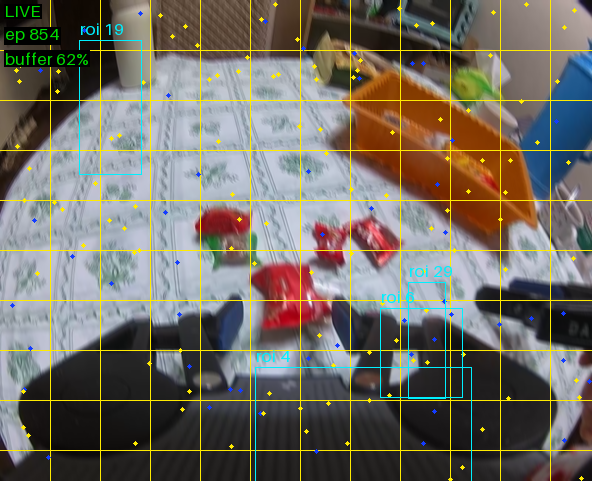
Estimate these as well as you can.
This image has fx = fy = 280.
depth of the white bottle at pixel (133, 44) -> 0.307 m
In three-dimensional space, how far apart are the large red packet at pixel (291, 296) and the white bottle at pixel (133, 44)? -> 0.441 m
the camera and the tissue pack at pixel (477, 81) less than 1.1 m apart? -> yes
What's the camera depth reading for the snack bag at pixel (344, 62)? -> 0.401 m
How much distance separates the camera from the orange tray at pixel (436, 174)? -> 0.279 m
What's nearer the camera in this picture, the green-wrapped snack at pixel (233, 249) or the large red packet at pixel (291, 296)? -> the large red packet
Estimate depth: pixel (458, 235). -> 0.275 m
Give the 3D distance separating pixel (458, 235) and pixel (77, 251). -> 0.399 m
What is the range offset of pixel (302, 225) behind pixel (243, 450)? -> 0.212 m
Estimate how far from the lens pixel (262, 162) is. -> 0.292 m
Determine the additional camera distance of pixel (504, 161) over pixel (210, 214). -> 0.123 m
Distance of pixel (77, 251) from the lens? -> 0.201 m
